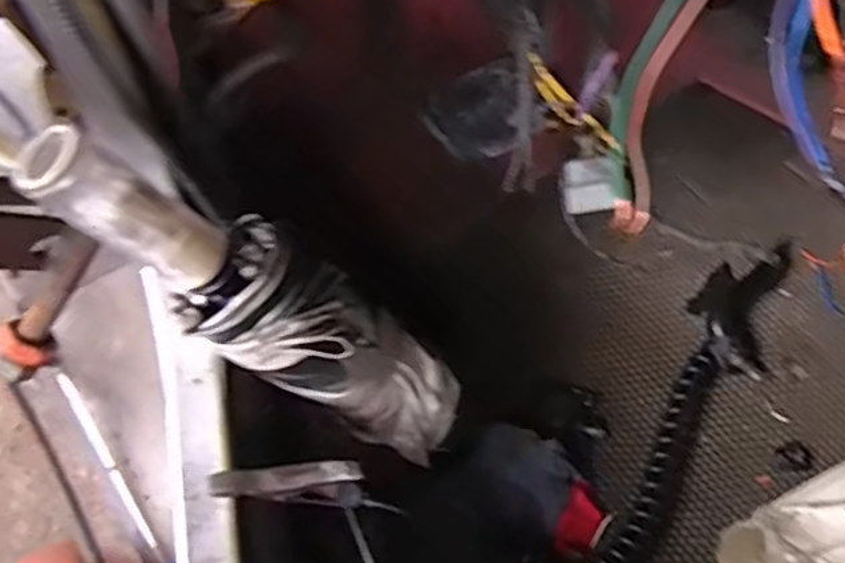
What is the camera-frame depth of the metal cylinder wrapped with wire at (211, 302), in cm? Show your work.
Edges: (27, 144), (453, 429)
Real size across the line of sight ≈ 26.6 cm
Size in the image = √((453 − 27)² + (429 − 144)²) = 513 px
Focal length ≈ 790 px
Distance = focal length × real size ÷ size in the image = 790 × 26.6 ÷ 513 = 41.0 cm
